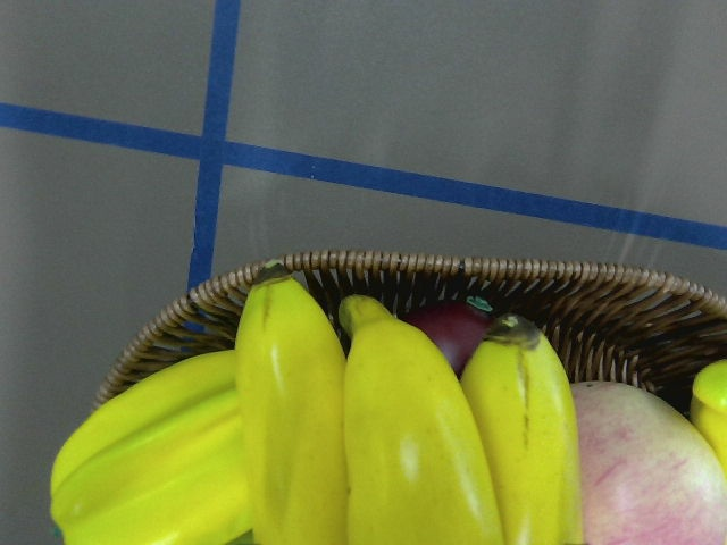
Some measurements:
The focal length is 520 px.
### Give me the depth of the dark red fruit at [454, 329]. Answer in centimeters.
about 17.9 cm

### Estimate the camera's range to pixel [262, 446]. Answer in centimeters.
about 14.2 cm

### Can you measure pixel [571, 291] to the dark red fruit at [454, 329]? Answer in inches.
about 2.1 in

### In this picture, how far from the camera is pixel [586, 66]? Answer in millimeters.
about 211 mm

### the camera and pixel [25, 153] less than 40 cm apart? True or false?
true

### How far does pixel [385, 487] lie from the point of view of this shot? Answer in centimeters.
about 12.0 cm

